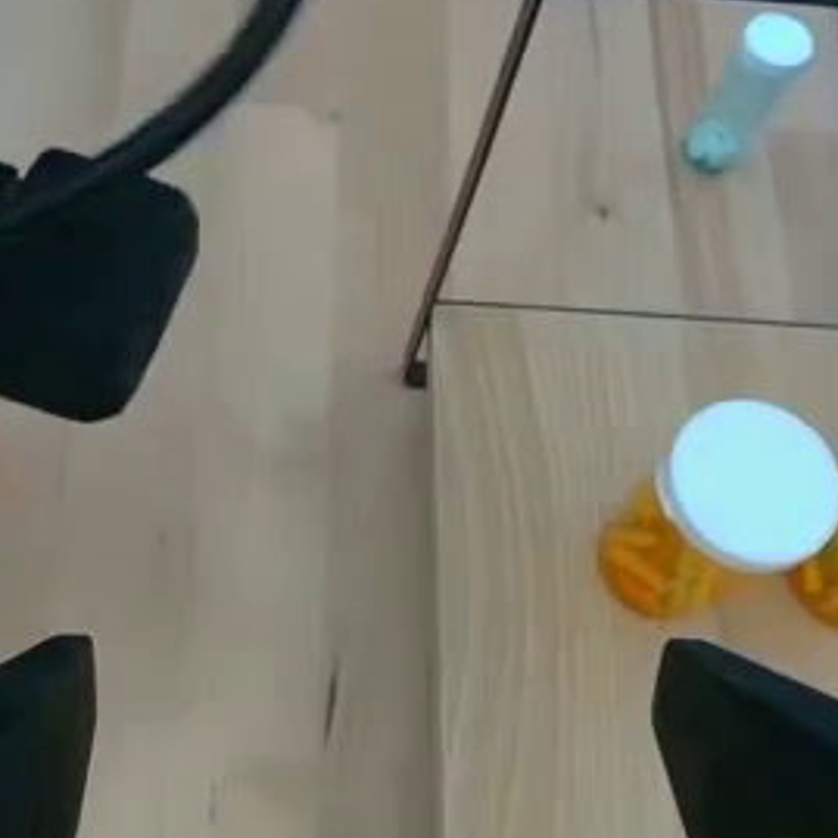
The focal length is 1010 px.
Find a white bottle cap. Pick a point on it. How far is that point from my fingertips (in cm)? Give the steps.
Where the fingertips would meet: at (376, 700), depth ≈ 11.0 cm
White bottle cap: at (749, 478), depth ≈ 25.5 cm
Ahead = object depth − fingertip depth = 25.5 − 11.0 = 14.5 cm
Right of the fingertips ≈ 10.8 cm
Down from the fingertips ≈ -3.1 cm
Distance = √(ahead² + right² + down²) = √(14.5² + 10.8² + (-3.1)²) = 18.3 cm
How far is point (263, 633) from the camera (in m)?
0.350
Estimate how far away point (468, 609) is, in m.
0.309
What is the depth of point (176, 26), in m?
0.447
